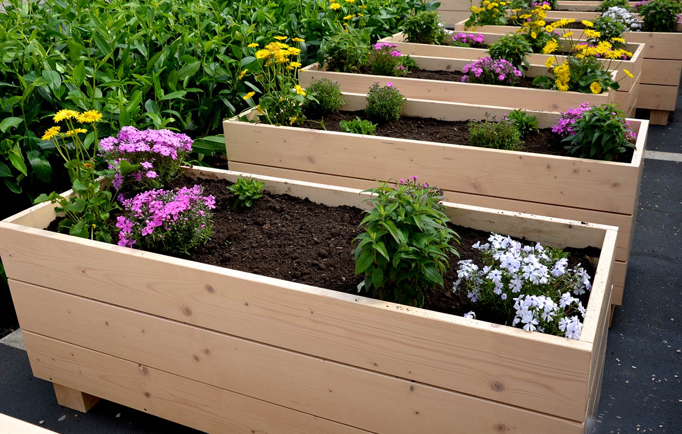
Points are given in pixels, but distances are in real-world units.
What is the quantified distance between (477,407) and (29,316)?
65.8 inches

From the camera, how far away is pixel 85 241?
6.66 ft

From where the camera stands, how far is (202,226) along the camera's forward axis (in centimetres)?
212

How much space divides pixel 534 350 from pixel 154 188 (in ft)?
5.29

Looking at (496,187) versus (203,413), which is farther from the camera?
(496,187)

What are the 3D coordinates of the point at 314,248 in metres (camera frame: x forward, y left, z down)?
(2.13, 0.10, 0.11)

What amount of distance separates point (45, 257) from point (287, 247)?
84 cm

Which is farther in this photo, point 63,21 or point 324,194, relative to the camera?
point 63,21

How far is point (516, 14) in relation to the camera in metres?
5.46

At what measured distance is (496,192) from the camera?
9.12 feet

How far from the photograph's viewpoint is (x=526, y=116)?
3.06 meters

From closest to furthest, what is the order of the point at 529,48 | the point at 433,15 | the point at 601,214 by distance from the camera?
1. the point at 601,214
2. the point at 529,48
3. the point at 433,15

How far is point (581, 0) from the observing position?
775 cm

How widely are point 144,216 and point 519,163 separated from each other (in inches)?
63.9

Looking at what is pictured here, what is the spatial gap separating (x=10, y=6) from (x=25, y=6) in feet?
0.25

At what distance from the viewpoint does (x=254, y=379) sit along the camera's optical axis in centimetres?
190

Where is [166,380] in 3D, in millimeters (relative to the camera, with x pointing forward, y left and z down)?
(2053, 603, 566)

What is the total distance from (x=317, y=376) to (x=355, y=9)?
338cm

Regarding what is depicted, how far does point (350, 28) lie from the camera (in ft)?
13.5

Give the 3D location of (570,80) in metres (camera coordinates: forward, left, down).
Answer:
(3.40, -1.32, -0.78)

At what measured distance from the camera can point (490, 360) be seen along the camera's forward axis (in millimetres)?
1537

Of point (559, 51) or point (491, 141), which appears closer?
point (491, 141)

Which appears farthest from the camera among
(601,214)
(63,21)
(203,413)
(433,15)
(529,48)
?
(433,15)
